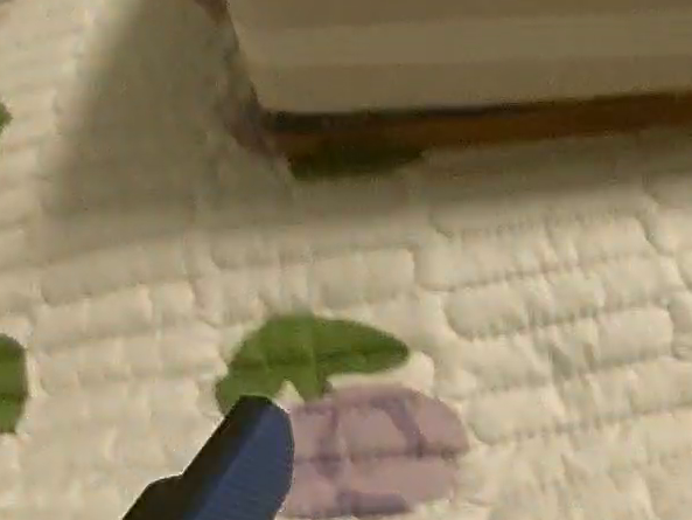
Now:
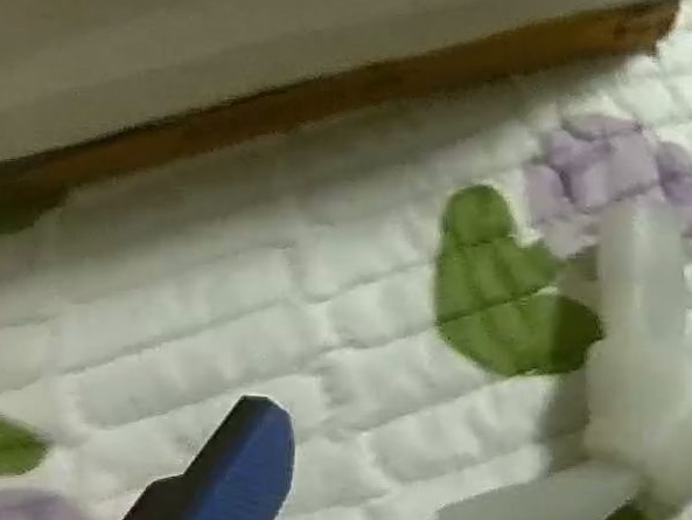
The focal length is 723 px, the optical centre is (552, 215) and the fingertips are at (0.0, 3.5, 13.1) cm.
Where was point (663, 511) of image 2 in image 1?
out of view
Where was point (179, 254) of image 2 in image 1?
[545, 209]
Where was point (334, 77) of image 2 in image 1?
[676, 95]
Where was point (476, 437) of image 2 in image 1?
out of view
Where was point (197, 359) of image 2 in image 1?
[569, 289]
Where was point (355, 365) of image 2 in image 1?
out of view
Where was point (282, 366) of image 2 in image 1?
[641, 300]
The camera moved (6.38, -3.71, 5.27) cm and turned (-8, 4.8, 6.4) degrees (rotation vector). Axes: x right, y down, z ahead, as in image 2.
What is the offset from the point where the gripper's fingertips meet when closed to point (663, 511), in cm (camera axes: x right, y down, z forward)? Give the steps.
Same point in image 1: out of view, so can't triangulate
Estimated depth ≈ 12.5 cm
Right of the camera ≈ 2.1 cm
Down from the camera ≈ 5.5 cm
From the fingertips = (right, down, depth) − fingertips = (2.1, 5.5, 12.5) − (0.0, 3.5, 13.1) = (2.1, 2.0, -0.6) cm
Between the fingers? maybe
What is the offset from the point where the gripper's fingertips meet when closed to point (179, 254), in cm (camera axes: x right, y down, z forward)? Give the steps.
Same point in image 1: (545, 209)
Lens distortion: too large to triangulate
Estimated depth ≈ 14.8 cm
Right of the camera ≈ -8.5 cm
Down from the camera ≈ 0.9 cm
From the fingertips = (right, down, depth) − fingertips = (-8.5, 0.9, 14.8) − (0.0, 3.5, 13.1) = (-8.5, -2.6, 1.7) cm
Between the fingers? no
